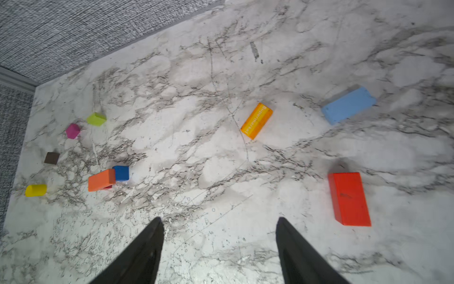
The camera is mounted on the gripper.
In the camera's view, should the gripper head left or right to get from the large red wooden brick at (349, 199) to the small blue cube at (121, 173)? left
If a detector's box slid from the light blue brick at (348, 105) onto the small blue cube at (121, 173) by mistake, did it slide right or left? left
In a horizontally flipped copy of this image, which side of the striped orange-and-yellow brick at (256, 121) would the light blue brick at (348, 105) be on, right or left? left
If the striped orange-and-yellow brick at (256, 121) and the flat orange wooden brick at (102, 180) got mixed up and traded places, where would the striped orange-and-yellow brick at (256, 121) sit relative to the flat orange wooden brick at (102, 180) afterward, left or right? left
If the robot collected items in top-down order as shown in the photo, which of the striped orange-and-yellow brick at (256, 121) or the large red wooden brick at (349, 199) would be collected earlier? the striped orange-and-yellow brick
Taking leftward in the camera view as positive, is the sideways position of the flat orange wooden brick at (102, 180) minus that of the gripper negative or positive? positive
